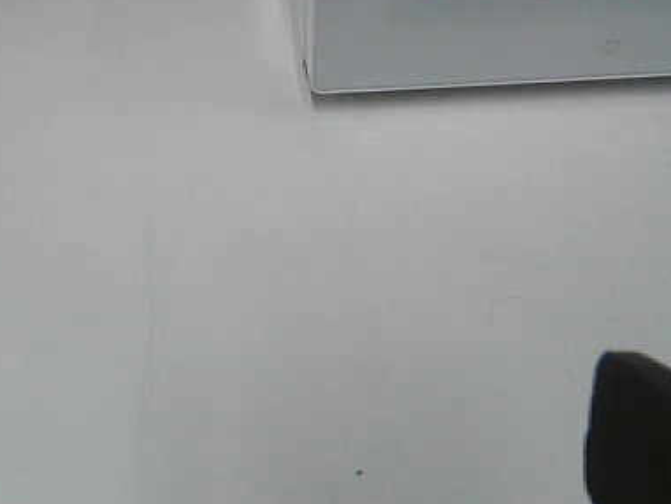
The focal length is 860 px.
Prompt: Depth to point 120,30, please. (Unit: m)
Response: Around 0.574 m

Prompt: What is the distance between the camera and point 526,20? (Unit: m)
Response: Around 0.492 m

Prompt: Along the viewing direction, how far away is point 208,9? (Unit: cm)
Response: Around 59.1 cm

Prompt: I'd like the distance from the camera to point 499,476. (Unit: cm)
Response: Around 38.4 cm

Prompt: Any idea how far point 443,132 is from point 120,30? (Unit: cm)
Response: Around 23.1 cm

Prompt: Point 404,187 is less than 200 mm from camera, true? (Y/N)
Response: N

